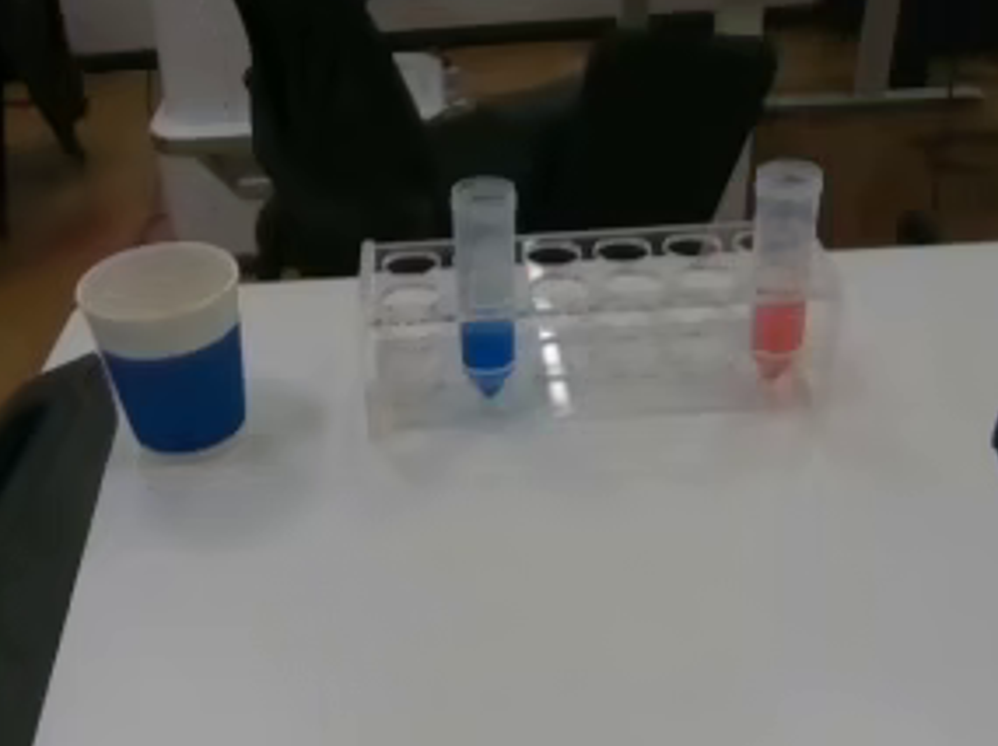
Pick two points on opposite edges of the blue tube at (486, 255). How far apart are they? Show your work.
Physical size: about 10.9 cm
Opposite edges: (479, 176), (500, 392)
Size in pixels = sqrt((500 - 479)^2 + (392 - 176)^2) = 217 px
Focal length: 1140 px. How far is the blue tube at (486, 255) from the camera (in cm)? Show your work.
Distance = focal length * physical size / size in pixels = 1140 * 10.9 / 217 = 57.3 cm
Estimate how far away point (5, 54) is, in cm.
246.3
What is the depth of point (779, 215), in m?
0.525
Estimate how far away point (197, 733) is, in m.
0.434
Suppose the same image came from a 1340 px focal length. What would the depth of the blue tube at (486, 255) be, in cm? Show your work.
Distance = focal length * physical size / size in pixels = 1340 * 10.9 / 217 = 67.3 cm
